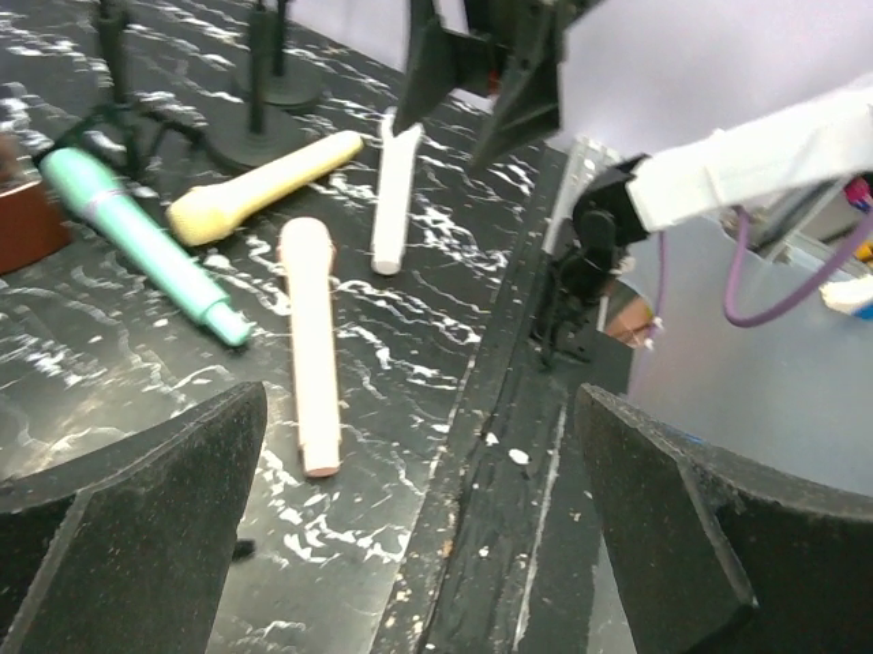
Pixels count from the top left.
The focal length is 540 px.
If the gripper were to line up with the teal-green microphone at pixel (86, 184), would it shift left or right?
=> left
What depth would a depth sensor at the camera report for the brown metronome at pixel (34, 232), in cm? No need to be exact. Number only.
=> 42
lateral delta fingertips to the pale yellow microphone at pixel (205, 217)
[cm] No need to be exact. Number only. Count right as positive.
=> -19
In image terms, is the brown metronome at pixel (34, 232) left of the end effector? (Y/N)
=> Y.
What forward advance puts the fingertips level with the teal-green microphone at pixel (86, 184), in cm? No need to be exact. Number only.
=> 30
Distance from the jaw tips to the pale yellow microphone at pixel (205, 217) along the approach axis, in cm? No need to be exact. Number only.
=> 29
